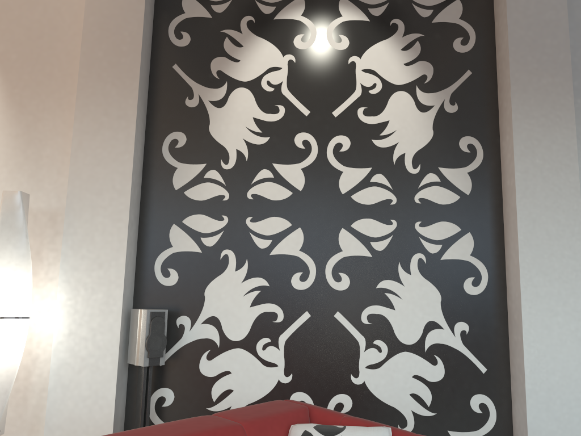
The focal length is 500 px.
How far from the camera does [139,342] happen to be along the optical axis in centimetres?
296

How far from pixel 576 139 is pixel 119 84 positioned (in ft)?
10.0

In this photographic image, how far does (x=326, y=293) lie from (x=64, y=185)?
1.88 meters

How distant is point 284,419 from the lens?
204 cm

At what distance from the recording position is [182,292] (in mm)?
3243

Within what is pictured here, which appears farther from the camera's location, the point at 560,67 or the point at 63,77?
the point at 63,77

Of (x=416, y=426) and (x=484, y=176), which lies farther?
(x=484, y=176)

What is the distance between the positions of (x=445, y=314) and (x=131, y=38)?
2715 mm

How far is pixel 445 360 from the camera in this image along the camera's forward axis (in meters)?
3.17

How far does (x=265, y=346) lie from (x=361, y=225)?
0.99 m

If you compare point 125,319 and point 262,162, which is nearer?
point 125,319

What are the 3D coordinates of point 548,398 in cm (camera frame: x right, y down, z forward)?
(150, 105, 293)

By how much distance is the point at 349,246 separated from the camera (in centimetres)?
328

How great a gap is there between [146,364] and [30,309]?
732mm

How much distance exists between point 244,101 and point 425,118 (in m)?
1.23

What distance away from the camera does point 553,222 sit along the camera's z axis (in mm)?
3100

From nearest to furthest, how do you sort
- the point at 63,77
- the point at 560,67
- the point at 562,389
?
the point at 562,389, the point at 560,67, the point at 63,77

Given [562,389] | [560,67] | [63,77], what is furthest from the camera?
[63,77]

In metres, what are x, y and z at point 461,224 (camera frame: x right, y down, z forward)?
(1.12, 0.04, 3.30)

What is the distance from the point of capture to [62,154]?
3.39 m

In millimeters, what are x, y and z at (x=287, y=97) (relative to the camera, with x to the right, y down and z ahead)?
(-21, -823, 3450)

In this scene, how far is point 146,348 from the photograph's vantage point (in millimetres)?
2921

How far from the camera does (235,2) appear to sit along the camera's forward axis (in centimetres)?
356
